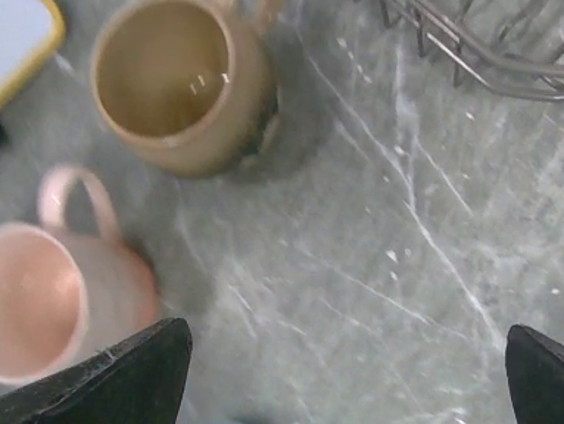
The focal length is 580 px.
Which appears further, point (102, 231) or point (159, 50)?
point (102, 231)

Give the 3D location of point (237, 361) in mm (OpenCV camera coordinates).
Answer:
(-29, 100, 383)

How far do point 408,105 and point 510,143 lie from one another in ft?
0.225

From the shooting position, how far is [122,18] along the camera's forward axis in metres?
0.336

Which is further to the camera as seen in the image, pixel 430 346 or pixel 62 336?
pixel 62 336

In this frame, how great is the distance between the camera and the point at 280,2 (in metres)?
0.368

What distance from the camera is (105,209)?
387 mm

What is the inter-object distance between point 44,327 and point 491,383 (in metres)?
0.288

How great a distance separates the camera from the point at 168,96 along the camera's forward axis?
15.14 inches

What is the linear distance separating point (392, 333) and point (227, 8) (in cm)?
21.3

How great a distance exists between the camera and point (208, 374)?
0.388m

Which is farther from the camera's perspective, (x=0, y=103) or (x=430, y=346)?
(x=0, y=103)

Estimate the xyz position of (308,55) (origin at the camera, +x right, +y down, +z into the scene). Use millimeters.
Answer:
(19, -104, 395)

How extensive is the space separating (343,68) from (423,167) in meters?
0.085

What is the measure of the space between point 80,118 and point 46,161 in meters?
0.040

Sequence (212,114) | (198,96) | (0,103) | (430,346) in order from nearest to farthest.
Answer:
1. (212,114)
2. (430,346)
3. (198,96)
4. (0,103)

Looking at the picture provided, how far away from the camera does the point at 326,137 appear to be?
0.384 meters

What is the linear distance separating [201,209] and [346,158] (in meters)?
0.106

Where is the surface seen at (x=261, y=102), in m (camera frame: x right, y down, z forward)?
(-0.011, -0.061, 0.332)

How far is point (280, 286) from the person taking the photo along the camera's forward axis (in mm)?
381

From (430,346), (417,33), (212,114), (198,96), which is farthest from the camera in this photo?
(198,96)

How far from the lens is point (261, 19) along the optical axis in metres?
0.374

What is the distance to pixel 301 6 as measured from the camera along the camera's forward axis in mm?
401
